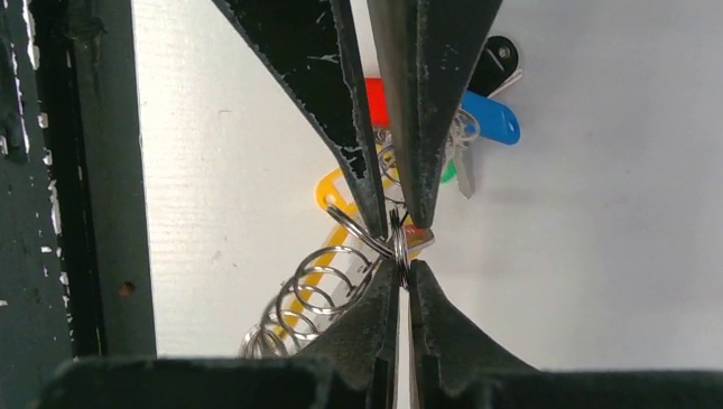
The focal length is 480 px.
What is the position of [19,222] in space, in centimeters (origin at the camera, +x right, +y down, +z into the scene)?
(-16.8, 0.9, 25.4)

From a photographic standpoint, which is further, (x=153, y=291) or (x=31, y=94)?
(x=153, y=291)

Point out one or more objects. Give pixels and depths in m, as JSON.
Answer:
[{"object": "black fob", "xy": [498, 55], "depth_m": 0.236}]

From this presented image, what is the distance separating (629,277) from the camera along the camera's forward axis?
10.82 inches

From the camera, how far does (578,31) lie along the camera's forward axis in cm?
23.6

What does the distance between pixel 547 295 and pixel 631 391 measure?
0.266m

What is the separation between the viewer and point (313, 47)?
0.081 metres

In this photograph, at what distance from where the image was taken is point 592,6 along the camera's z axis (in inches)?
9.14

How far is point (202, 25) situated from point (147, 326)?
170mm

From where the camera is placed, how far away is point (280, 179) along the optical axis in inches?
9.99

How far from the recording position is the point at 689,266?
0.900 ft

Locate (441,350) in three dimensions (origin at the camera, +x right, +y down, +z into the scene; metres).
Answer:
(0.013, 0.024, 0.079)

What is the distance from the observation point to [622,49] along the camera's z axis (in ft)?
0.782

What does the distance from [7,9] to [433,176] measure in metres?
0.219

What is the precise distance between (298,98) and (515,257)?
0.691ft

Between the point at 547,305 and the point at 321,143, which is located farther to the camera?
the point at 547,305

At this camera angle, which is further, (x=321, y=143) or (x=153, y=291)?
(x=153, y=291)

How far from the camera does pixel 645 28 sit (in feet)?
0.773
